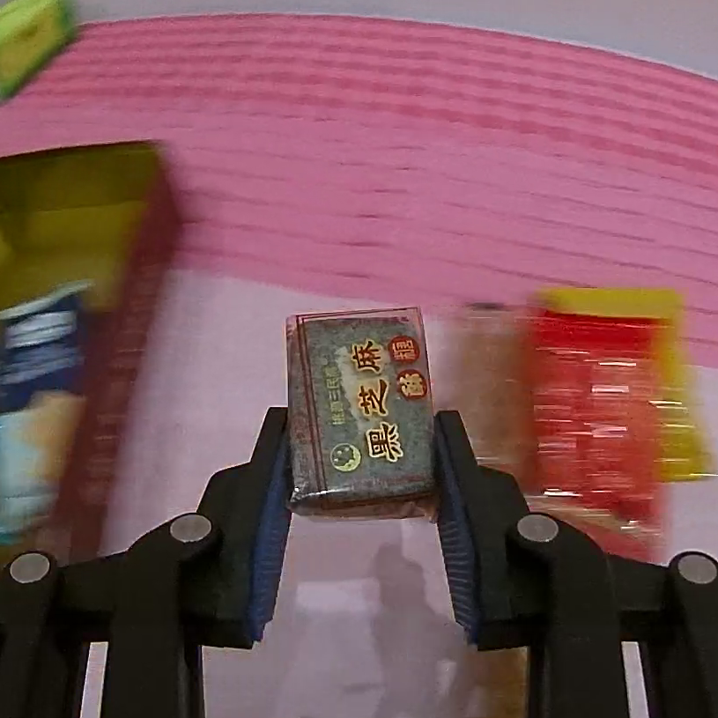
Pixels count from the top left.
Estimate the sesame bar's real width, not how big it looks in the image. Measure in millimetres.
approximately 29 mm
Say the depth of the sesame bar. Measure in millimetres.
approximately 109 mm
